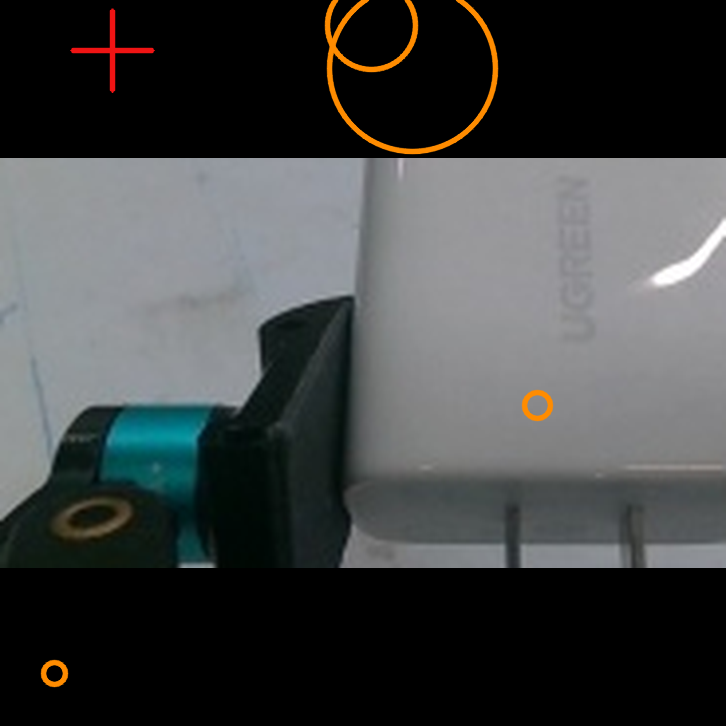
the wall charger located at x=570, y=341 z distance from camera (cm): 7.8
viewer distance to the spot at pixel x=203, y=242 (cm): 24.4
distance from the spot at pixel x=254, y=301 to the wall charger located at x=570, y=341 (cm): 15.9
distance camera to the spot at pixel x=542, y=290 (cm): 8.1
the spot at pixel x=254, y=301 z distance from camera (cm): 23.0
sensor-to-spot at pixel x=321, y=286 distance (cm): 23.3
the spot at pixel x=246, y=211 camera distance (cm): 25.2
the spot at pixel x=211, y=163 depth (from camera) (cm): 26.5
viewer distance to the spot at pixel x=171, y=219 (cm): 25.1
